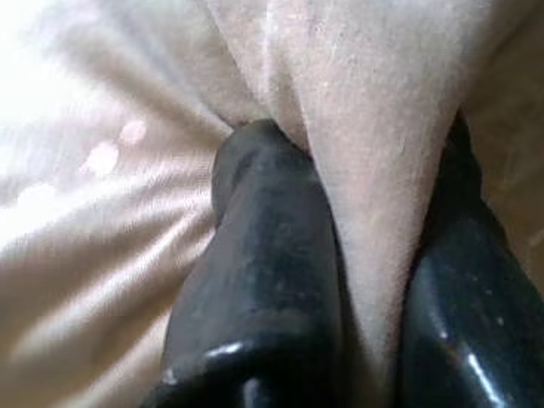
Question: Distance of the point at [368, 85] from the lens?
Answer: 6.0 cm

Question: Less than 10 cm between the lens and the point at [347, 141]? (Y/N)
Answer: Y

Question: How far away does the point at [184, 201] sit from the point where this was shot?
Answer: 9.8 cm

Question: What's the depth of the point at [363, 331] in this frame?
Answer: 5.6 cm

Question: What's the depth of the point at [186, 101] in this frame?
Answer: 10.0 cm

